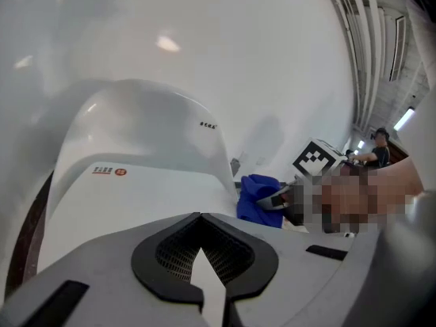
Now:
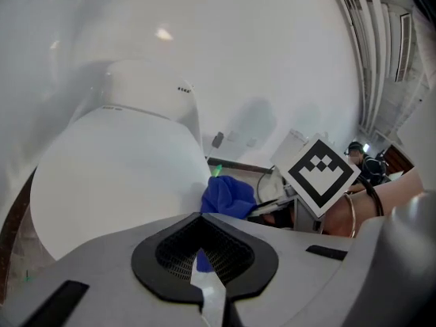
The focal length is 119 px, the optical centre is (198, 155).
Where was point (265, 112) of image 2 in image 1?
[275, 128]
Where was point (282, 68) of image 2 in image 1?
[291, 81]
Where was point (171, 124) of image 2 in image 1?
[199, 180]
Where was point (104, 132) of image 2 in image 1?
hidden
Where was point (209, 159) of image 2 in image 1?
hidden
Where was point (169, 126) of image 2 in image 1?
[198, 185]
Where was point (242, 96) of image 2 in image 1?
[254, 114]
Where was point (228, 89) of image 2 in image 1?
[240, 109]
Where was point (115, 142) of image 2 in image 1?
hidden
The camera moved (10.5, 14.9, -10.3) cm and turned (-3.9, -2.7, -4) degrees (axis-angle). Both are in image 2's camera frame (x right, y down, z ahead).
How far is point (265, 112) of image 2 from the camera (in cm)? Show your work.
In image 1: (275, 128)
Lens distortion: too large to triangulate
Depth ~ 96.4 cm
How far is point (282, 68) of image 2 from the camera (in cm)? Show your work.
In image 1: (291, 81)
Lens distortion: too large to triangulate
Depth ~ 72.6 cm
